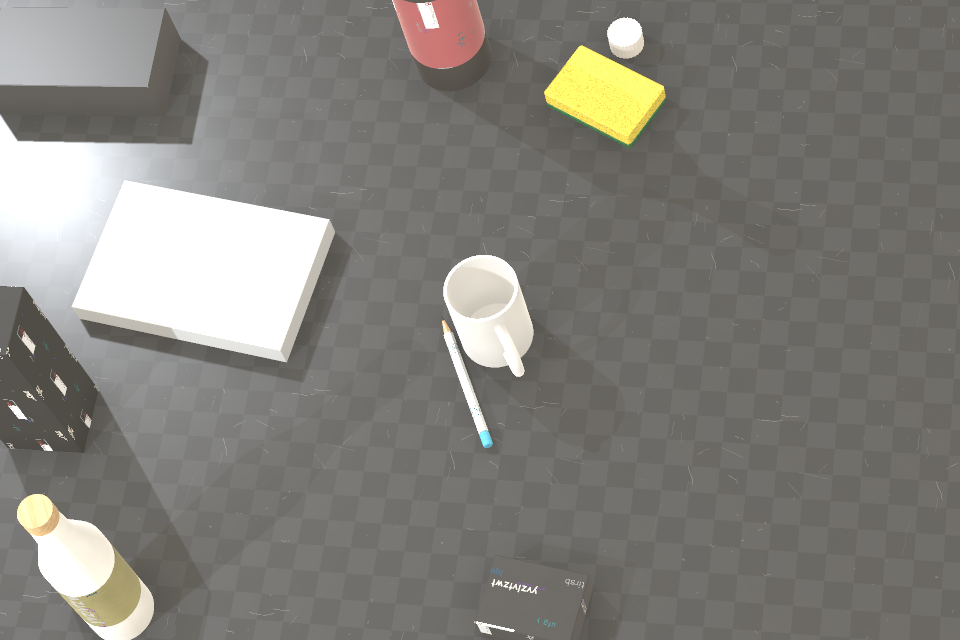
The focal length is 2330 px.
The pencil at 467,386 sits 2.11 m from the camera.
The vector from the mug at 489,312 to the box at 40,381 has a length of 0.41 m.
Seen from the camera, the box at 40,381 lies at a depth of 2.05 m.
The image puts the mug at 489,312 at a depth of 2.15 m.
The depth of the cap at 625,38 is 2.24 m.
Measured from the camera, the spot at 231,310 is 2.17 m away.
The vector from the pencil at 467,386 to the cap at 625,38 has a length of 0.39 m.
